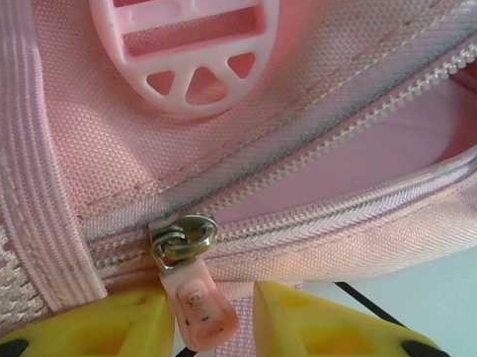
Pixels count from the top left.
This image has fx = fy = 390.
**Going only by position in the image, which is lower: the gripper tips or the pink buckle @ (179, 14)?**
The gripper tips.

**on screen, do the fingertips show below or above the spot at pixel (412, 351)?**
Above.

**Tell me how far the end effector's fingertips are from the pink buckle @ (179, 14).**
Roughly 0.065 m.

